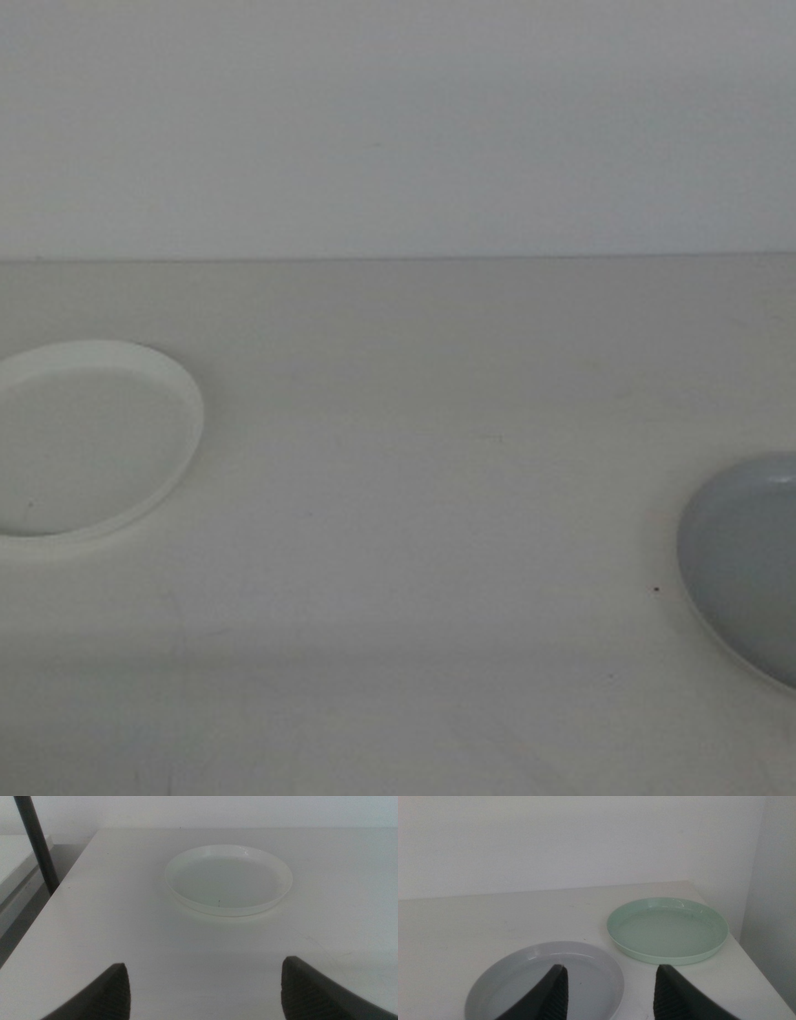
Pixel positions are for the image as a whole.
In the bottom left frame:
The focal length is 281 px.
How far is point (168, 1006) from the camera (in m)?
0.250
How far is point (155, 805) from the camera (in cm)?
57.3
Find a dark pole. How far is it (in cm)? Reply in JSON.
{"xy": [37, 842], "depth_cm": 37.6}
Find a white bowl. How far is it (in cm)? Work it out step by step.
Location: (229, 879)
Opposite edges: (165, 880), (292, 880)
Size in the image = 292 - 165 = 127 px
Physical size ≈ 17.8 cm
Distance = focal length × physical size / size in the image = 281 × 17.8 / 127 = 39.4 cm
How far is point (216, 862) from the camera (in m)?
0.467
